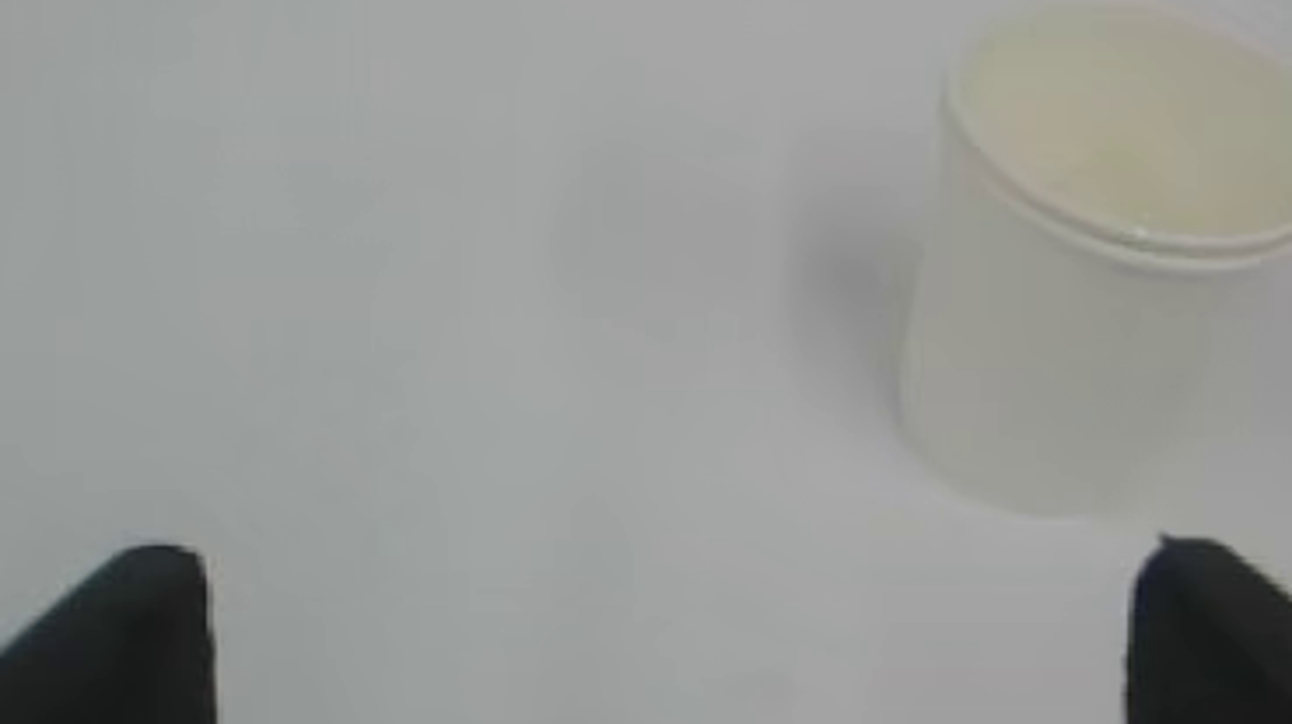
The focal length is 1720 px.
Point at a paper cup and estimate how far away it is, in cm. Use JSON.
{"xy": [1129, 155], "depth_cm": 33.4}
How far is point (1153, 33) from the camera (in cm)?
33.1
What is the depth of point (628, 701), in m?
0.300
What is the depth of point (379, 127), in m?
0.408
